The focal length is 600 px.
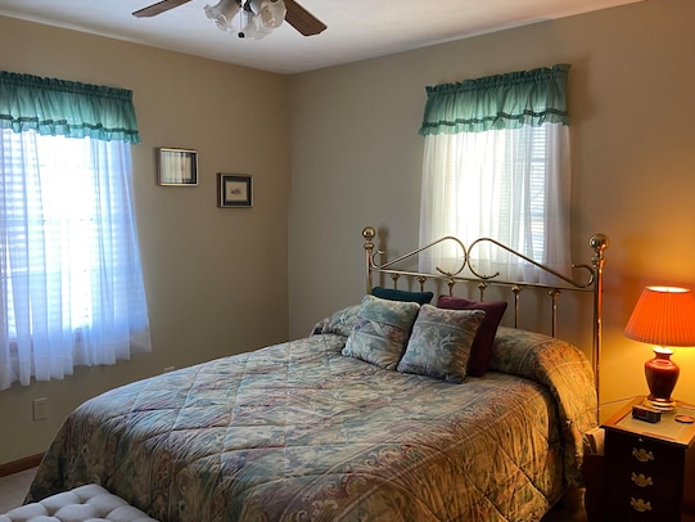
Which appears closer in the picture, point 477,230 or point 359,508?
point 359,508

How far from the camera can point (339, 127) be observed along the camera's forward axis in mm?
4419

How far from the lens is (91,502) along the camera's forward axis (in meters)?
2.14

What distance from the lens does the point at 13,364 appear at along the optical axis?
333 centimetres

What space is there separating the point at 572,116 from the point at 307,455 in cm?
233

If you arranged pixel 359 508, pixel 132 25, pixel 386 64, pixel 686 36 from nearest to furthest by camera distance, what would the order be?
pixel 359 508, pixel 686 36, pixel 132 25, pixel 386 64

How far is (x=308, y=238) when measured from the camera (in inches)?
185

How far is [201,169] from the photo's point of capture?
4231mm

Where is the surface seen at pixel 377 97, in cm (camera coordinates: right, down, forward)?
(20, -113, 418)

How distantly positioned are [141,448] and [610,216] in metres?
2.52

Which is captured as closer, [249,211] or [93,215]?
[93,215]

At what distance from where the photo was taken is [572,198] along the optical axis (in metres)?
3.31

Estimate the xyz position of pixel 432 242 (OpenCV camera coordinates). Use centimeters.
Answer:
(54, -12, 386)

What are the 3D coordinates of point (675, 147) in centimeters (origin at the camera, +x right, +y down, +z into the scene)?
(160, -56, 298)

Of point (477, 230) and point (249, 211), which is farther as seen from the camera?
point (249, 211)

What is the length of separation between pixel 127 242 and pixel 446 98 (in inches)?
85.4

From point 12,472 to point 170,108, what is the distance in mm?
2408

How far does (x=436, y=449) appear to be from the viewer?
2.18 meters

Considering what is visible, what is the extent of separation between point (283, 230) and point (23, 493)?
252 centimetres

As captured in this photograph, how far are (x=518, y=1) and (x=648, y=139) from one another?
949 mm

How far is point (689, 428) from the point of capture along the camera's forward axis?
262 centimetres

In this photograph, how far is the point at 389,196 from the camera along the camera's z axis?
4144 millimetres

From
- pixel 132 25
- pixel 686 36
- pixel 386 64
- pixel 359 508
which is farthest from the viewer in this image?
pixel 386 64
